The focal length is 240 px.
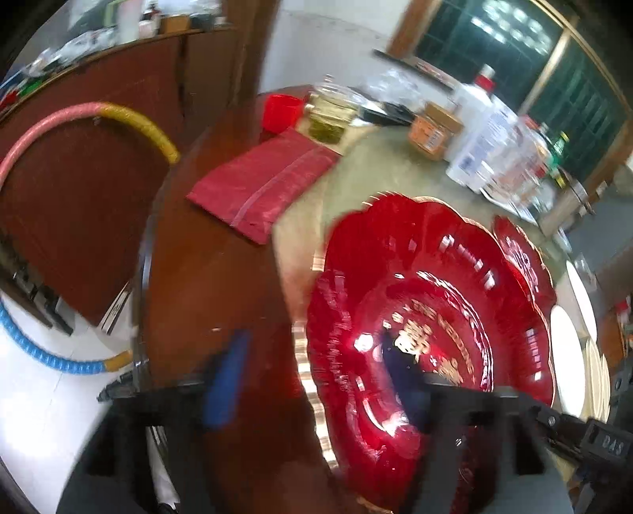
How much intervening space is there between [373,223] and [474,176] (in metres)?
0.311

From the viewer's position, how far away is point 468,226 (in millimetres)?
157

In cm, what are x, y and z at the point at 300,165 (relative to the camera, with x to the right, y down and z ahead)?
(-1.4, -10.4, 23.4)

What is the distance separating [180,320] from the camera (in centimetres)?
14.2

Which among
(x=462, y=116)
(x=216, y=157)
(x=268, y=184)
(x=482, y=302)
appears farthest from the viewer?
(x=462, y=116)

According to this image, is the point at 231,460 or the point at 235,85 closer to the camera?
the point at 231,460

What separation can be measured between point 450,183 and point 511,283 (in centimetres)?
27.3

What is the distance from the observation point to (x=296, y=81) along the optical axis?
1300 millimetres

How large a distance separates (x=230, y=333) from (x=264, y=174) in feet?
0.472

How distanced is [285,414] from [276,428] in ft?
0.035

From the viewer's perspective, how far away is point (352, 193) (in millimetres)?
253

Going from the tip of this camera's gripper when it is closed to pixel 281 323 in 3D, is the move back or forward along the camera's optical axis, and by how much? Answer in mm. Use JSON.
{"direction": "forward", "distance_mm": 31}

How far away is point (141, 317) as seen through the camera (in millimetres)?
134

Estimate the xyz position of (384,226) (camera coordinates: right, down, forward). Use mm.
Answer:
(42, -24, 139)

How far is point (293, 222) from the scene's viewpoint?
0.684 ft

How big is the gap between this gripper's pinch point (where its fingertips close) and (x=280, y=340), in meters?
0.035

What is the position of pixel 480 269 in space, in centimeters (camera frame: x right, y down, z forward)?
(13.2, 0.1, 16.0)

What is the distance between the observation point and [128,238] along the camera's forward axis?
29.96 inches

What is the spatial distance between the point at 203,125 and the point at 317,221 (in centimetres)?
121.0

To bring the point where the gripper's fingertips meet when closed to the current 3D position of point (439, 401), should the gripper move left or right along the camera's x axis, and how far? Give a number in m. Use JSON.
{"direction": "right", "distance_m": 0.040}

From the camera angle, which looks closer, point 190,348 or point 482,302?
point 190,348

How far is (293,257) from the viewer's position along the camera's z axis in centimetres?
19.1

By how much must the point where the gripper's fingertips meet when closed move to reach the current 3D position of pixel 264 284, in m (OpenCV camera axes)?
(-0.035, -0.023, 0.042)

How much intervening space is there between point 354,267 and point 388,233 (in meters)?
0.036

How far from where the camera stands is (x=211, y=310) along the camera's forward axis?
0.152 m

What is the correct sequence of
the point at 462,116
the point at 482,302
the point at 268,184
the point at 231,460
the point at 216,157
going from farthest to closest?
the point at 462,116
the point at 216,157
the point at 268,184
the point at 482,302
the point at 231,460

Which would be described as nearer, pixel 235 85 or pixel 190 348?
pixel 190 348
